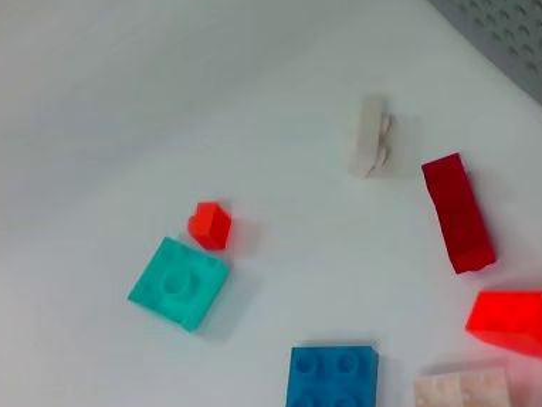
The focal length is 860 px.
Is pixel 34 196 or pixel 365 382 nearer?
pixel 365 382

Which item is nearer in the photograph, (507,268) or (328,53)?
(507,268)

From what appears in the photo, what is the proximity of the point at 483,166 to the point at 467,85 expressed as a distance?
0.041 m

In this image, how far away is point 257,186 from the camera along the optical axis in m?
0.378

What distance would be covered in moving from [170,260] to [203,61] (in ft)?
0.376

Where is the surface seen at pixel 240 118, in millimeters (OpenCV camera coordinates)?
(-14, -40, 401)

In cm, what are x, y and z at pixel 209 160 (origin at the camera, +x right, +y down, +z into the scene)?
(-2.9, -2.0, 39.6)

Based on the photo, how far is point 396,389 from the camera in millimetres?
309

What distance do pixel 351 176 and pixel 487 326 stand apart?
0.306 ft

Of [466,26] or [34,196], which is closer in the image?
[466,26]

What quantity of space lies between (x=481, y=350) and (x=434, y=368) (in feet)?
0.058

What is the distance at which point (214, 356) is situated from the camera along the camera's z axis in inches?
13.61

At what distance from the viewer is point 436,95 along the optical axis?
14.26 inches

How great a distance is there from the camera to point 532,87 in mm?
320

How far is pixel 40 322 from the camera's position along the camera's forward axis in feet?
1.283

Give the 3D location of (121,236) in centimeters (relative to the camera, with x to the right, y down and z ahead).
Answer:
(-6.9, 1.5, 39.6)

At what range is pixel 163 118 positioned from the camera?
1.381ft

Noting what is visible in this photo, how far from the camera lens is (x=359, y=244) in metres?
0.343

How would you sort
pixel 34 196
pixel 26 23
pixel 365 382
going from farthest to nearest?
pixel 26 23 > pixel 34 196 > pixel 365 382

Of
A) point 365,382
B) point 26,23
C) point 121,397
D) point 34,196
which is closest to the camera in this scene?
point 365,382

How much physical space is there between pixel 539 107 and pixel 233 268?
141mm

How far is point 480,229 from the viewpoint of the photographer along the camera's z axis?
0.314m

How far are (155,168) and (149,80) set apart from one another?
56 millimetres
